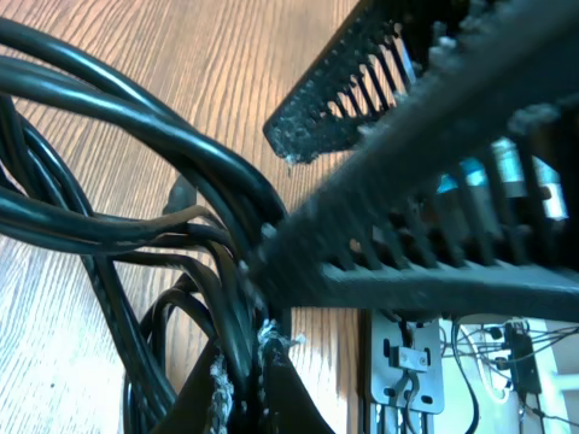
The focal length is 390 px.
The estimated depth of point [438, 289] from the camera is 3.0 inches.
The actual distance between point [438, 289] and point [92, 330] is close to 11.5 inches.
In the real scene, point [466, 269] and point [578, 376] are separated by 68.8 inches, point to point.
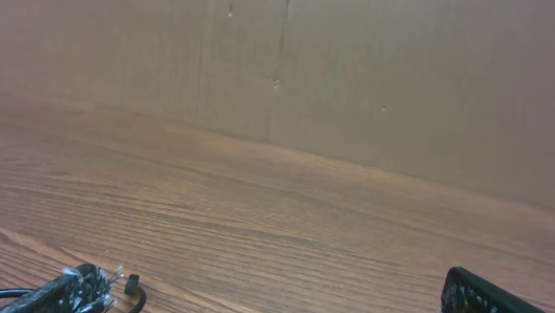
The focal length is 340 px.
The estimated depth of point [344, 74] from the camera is 22.8 inches.
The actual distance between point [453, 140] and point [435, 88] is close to 3.7 inches.
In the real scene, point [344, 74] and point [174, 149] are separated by 12.4 inches, point to point.
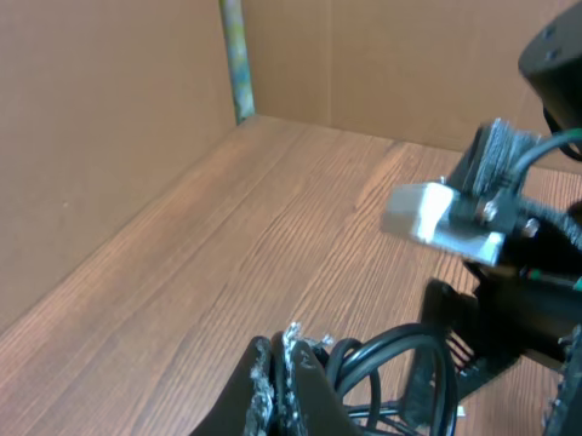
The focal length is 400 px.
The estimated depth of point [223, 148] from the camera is 36.2 inches.
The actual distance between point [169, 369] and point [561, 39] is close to 20.6 inches.
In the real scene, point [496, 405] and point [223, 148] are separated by 28.3 inches, point to point.
